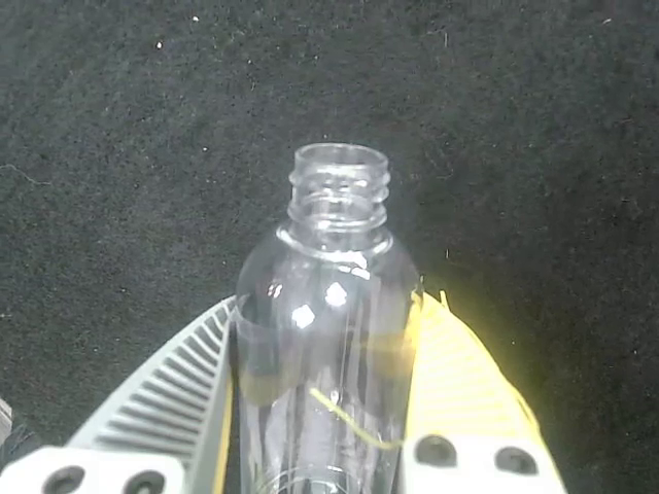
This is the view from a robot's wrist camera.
Between the surface at (219,368) and the surface at (487,408), what's the distance? Answer in m. Digits only.
Answer: 0.054
Give me the range from the camera to the surface at (109,272). Answer in m. Digits only.
Answer: 0.180
What's the depth to the surface at (470,167)? Answer in m. Digits only.
Answer: 0.160
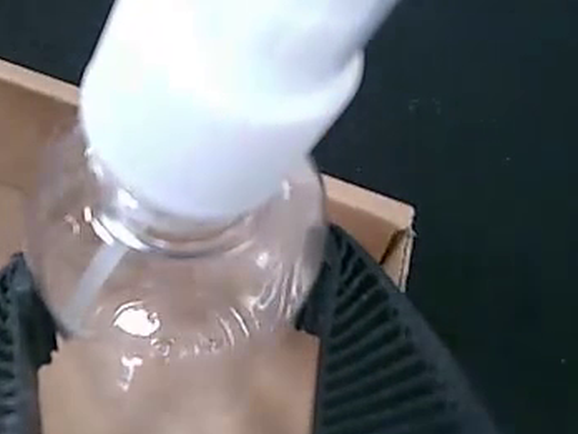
Between the surface at (344,416) and the surface at (424,308), what's the distance? Answer in m. Digits only.
Answer: 0.127
Give me the range from the camera to the surface at (568,187). Answer in m. Digits only.
Answer: 0.248
What's the depth to the surface at (424,308)? Answer in m. Digits only.
Answer: 0.219
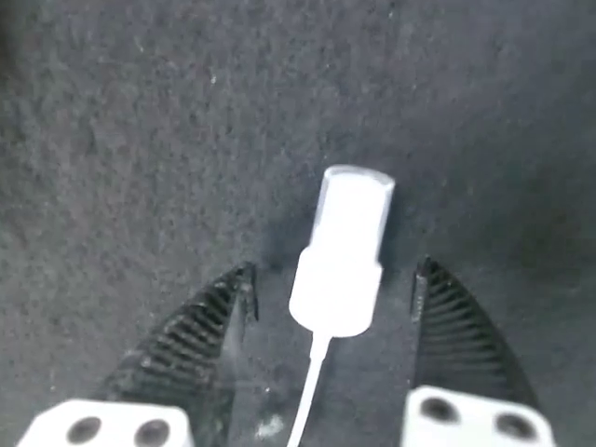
Between the surface at (372,250) and the counter near (141,140), what's the distance? Answer in m. Digits only.
Answer: 0.069
Give me the range from the camera to the counter near (141,140). Answer in m. Digits only.
Answer: 0.112
What's the depth to the surface at (148,364)? Answer in m. Digits only.
Answer: 0.091
